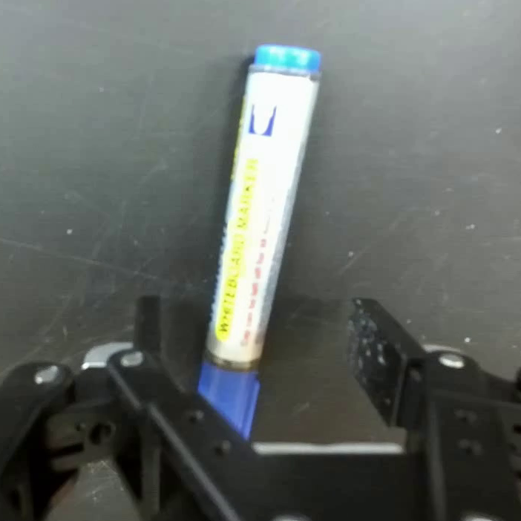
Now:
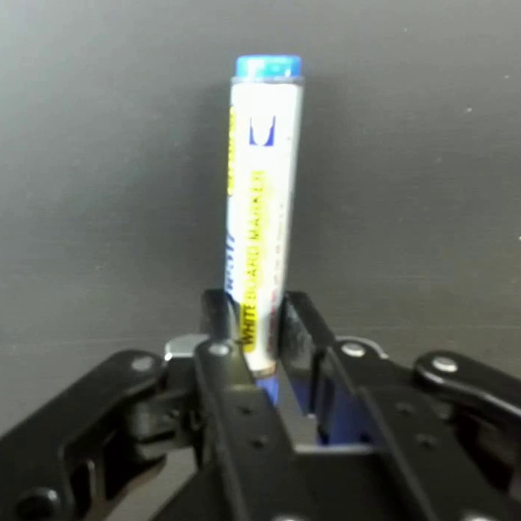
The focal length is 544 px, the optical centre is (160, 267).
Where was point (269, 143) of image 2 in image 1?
moved
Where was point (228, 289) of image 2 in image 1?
moved
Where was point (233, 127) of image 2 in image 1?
moved
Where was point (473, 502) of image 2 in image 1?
on the gripper
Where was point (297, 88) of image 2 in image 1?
moved
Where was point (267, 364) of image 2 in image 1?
moved
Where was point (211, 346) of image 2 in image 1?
on the gripper
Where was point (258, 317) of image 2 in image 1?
moved
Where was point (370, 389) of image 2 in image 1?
on the gripper
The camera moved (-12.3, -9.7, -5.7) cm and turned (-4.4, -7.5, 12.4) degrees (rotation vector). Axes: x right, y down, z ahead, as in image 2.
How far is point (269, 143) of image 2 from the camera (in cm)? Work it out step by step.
Same point in image 1: it moved, so can't triangulate
Estimated depth ≈ 14.5 cm
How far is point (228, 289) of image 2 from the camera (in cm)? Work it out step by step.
Same point in image 1: it moved, so can't triangulate
Estimated depth ≈ 16.6 cm
